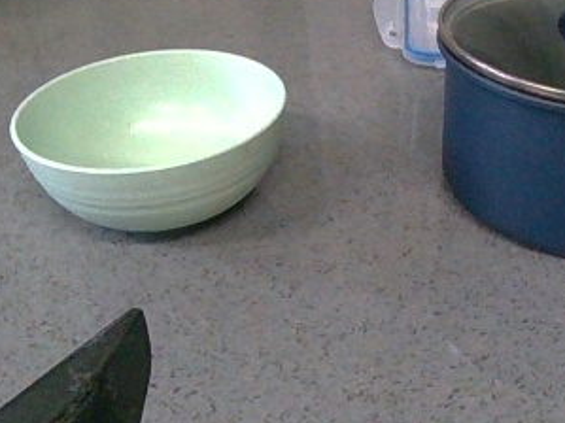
Depth reading at the green bowl at (150, 140) in inches? -> 17.6
What's the distance from my viewpoint to the spot at (40, 361) in inches? -> 12.9
Need the closer of the spot at (395, 72) and the spot at (556, 172) to the camera. -> spot at (556, 172)
Give me the range from the camera to the spot at (480, 155). (in inches) -> 14.1
